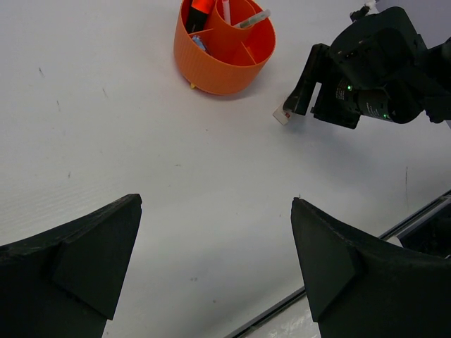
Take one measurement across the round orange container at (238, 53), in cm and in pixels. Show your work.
Real size ≈ 15.1 cm
Opposite edges: (174, 47), (274, 47)
Size in the image = 274 - 174 = 100 px
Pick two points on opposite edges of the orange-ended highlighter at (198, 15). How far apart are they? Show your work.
Real size ≈ 2.7 cm
Opposite edges: (189, 12), (207, 18)
Size in the image = √((207 - 189)² + (18 - 12)²) = 19 px
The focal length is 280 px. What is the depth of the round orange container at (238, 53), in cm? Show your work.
Depth = focal length · real size / size in the image = 280 · 15.1 / 100 = 42.3 cm
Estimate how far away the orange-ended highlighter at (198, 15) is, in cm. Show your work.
Depth = focal length · real size / size in the image = 280 · 2.7 / 19 = 39.8 cm
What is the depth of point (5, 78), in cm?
36.3
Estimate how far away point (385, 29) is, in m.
0.255
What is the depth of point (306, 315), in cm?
39.8
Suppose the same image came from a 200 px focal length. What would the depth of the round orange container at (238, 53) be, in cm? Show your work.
Depth = focal length · real size / size in the image = 200 · 15.1 / 100 = 30.2 cm
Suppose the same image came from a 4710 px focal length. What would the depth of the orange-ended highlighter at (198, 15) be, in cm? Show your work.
Depth = focal length · real size / size in the image = 4710 · 2.7 / 19 = 669.3 cm
